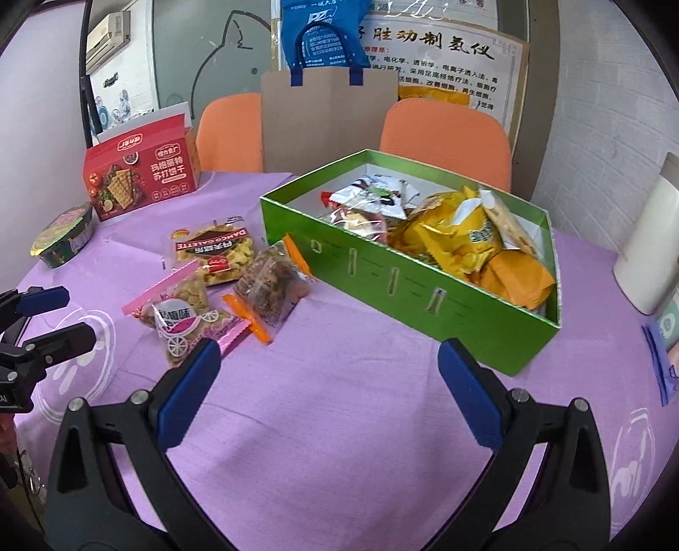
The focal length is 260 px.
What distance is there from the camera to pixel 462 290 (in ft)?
0.507

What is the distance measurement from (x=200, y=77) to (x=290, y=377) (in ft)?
4.666

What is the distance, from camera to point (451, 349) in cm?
9.4

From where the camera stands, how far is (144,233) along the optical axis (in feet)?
1.072

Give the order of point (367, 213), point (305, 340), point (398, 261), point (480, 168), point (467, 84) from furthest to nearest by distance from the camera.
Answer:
point (467, 84)
point (480, 168)
point (367, 213)
point (305, 340)
point (398, 261)

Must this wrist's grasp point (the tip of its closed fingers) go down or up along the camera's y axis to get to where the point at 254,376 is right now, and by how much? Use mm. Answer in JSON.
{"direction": "down", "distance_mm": 45}

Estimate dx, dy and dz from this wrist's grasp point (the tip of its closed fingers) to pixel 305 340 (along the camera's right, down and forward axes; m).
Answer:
(-0.019, 0.022, 0.073)

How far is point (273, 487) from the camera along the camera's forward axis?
0.377 ft

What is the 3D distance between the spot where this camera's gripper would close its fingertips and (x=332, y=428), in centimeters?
7.2

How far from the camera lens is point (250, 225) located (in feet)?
1.063

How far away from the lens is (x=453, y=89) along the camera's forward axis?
26.83 inches

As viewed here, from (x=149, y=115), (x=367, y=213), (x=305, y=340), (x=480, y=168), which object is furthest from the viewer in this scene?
(x=480, y=168)

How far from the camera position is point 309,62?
2.215ft

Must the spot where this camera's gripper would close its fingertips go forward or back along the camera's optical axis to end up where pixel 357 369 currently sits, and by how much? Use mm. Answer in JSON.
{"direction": "forward", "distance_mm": 52}

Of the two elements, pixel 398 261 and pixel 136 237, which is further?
pixel 136 237

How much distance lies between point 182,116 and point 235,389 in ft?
1.496

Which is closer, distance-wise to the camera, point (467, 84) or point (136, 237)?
point (136, 237)

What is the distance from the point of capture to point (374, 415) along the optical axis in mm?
154

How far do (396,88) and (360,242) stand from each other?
2.136 feet

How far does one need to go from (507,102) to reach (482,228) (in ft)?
2.852

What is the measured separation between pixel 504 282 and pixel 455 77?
0.877m

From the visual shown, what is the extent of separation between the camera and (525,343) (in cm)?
13.9

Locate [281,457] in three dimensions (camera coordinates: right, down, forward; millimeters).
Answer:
(-29, 121, 131)

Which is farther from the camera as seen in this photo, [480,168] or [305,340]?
[480,168]

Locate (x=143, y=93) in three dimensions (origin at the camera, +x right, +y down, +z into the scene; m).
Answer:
(-1.162, -1.091, 1.056)

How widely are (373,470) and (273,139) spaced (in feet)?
2.804

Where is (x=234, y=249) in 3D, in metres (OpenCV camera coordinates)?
(-0.093, -0.017, 0.249)
